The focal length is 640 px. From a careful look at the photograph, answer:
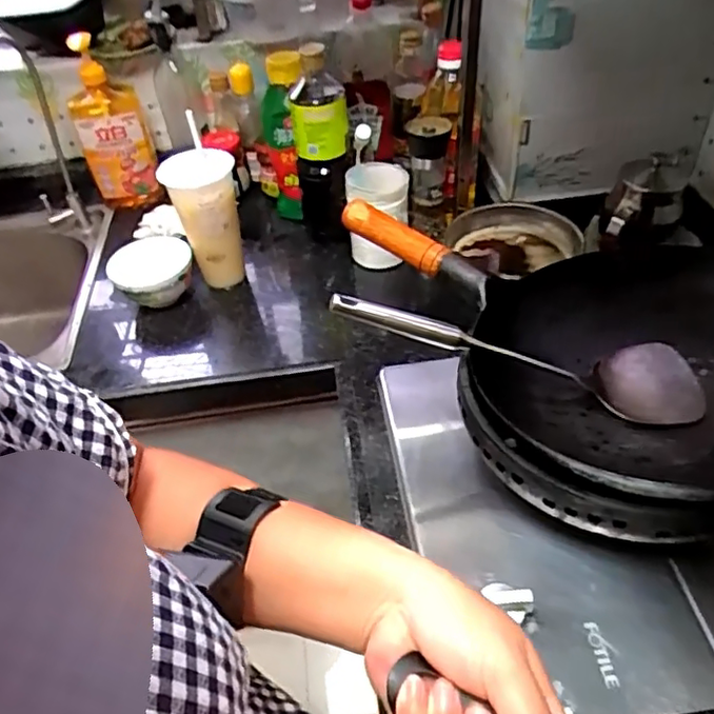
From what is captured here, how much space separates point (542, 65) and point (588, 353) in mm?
485

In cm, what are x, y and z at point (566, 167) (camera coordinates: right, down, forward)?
(29.5, -26.7, 90.0)

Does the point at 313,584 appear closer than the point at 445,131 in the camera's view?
Yes

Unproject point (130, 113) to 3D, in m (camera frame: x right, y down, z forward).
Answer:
(-0.358, -0.384, 1.005)

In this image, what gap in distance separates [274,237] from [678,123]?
62.4 cm

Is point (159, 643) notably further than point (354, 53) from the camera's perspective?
No

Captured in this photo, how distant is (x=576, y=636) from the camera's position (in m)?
0.52

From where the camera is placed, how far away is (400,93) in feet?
3.41

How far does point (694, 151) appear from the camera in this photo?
91.6 centimetres

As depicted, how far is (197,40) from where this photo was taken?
1038 mm

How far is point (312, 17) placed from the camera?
3.299 ft

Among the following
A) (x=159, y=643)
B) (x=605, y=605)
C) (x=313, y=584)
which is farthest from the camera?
(x=605, y=605)

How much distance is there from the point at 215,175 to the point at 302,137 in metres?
0.14

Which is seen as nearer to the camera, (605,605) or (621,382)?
(605,605)

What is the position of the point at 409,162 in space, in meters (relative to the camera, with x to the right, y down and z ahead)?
(0.073, -0.272, 0.893)

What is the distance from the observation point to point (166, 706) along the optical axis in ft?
0.70

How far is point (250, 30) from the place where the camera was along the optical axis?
1041 mm

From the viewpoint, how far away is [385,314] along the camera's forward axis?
552 millimetres

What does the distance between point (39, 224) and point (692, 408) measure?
3.253 feet

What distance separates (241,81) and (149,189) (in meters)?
0.24

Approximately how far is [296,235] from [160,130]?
0.31 meters

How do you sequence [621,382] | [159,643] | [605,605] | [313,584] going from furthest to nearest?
1. [621,382]
2. [605,605]
3. [313,584]
4. [159,643]

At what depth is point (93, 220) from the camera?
107.1 centimetres
